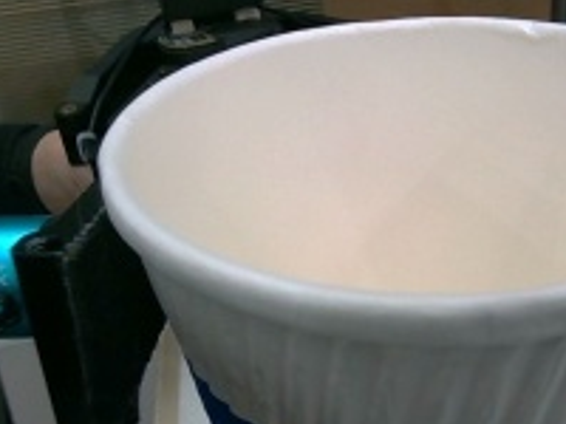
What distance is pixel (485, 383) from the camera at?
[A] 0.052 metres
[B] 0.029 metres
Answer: [A]
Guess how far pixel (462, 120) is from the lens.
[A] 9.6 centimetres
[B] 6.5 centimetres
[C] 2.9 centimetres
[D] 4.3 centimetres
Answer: [A]
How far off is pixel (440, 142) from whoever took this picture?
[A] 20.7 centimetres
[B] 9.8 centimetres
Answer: [B]
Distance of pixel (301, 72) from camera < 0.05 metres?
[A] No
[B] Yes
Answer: [A]
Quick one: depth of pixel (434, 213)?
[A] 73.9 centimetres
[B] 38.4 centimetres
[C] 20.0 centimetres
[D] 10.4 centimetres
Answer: [D]
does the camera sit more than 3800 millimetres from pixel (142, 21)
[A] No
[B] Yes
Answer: [A]
